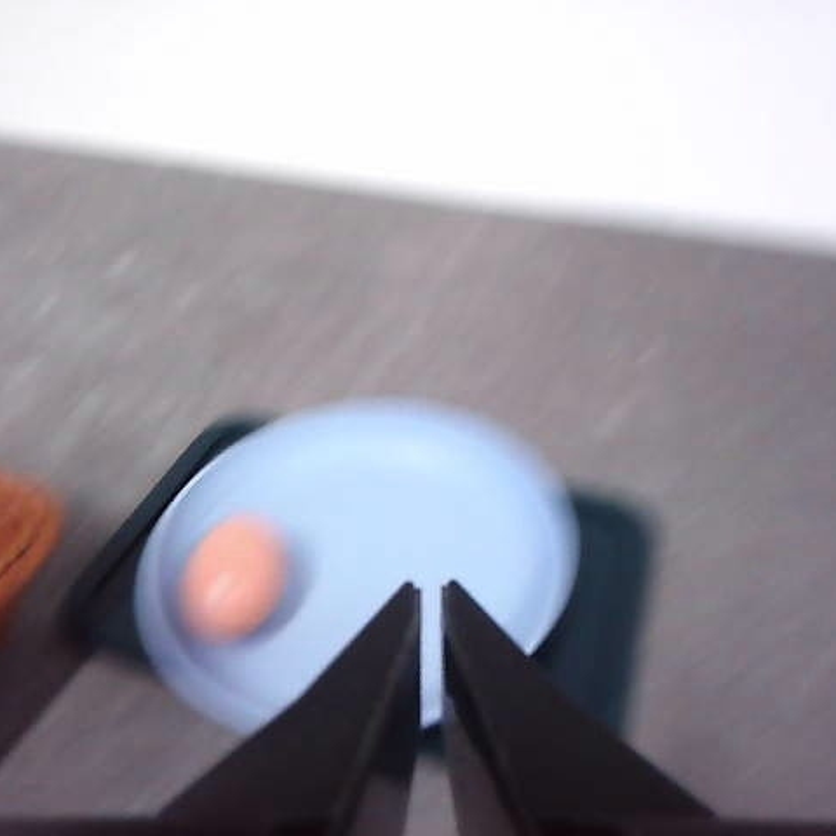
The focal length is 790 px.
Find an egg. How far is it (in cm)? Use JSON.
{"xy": [232, 579], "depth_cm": 34.0}
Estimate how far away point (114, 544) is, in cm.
40.3
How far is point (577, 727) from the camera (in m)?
0.080
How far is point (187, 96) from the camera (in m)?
0.752
